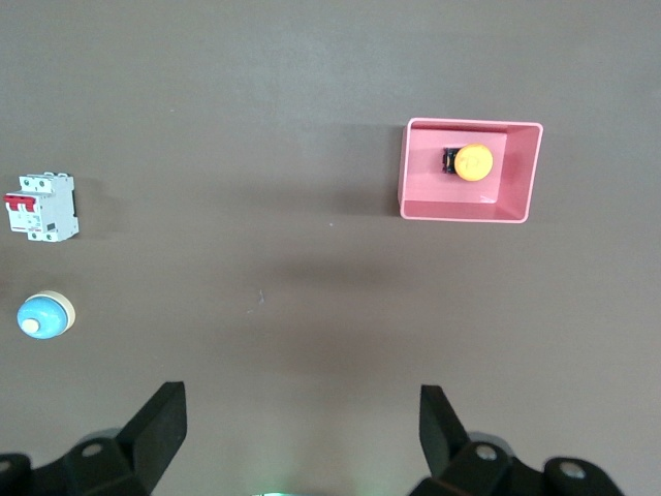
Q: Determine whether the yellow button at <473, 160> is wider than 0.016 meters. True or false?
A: True.
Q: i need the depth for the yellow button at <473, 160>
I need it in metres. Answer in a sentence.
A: Along the camera's viewing axis, the yellow button at <473, 160> is 0.415 meters out.
